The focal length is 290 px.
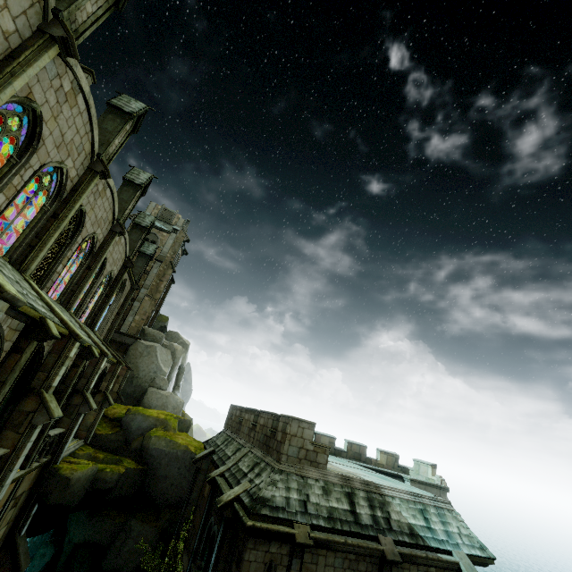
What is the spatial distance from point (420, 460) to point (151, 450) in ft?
81.1

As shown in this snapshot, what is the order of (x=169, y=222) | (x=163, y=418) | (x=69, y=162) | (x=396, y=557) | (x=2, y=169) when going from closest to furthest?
(x=2, y=169) → (x=396, y=557) → (x=69, y=162) → (x=163, y=418) → (x=169, y=222)

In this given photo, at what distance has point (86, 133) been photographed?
12.7m

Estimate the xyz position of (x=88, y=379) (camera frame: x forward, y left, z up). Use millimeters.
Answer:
(15875, 10939, -5184)

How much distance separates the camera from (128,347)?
98.6 feet

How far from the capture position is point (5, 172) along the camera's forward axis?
31.2 feet

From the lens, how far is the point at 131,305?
32062 millimetres

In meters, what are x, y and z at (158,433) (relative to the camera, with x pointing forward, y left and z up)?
(21.86, 9.73, -11.24)

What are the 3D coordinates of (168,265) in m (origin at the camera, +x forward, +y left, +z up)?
(35.69, 14.67, 2.51)

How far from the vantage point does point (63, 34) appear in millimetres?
8680

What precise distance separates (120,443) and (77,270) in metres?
13.6

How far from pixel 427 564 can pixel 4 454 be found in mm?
16227

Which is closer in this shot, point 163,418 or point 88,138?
point 88,138

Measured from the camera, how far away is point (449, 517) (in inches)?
537

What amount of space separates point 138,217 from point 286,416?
871 inches

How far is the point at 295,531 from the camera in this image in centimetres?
1020

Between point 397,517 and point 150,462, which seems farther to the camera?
point 150,462

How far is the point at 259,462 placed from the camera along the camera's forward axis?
534 inches

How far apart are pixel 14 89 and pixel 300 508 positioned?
1648 cm

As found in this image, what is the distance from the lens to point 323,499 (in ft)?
38.4

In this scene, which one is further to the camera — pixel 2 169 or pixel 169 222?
pixel 169 222

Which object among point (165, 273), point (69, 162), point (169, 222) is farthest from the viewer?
point (169, 222)

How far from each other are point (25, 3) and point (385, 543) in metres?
21.3
